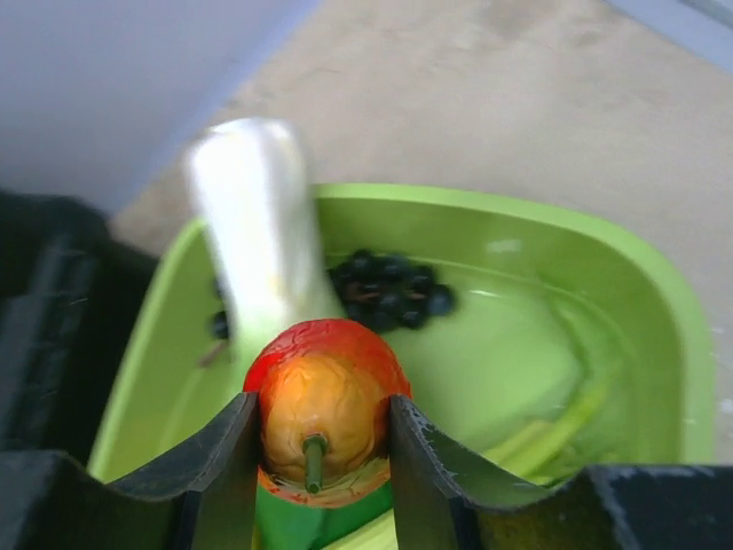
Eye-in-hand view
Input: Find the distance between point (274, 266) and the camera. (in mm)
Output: ~232 millimeters.
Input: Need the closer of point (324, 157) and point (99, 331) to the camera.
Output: Point (99, 331).
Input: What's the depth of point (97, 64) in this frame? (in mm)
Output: ~367 millimeters.
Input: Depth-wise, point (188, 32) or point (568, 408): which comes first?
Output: Point (568, 408).
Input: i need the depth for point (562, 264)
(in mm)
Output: ~232 millimeters.
